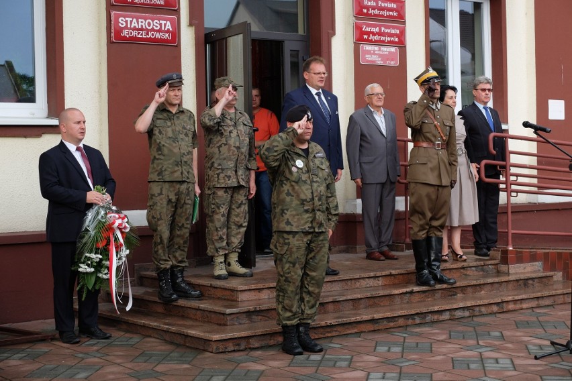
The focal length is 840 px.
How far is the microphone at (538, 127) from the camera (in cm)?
643.9
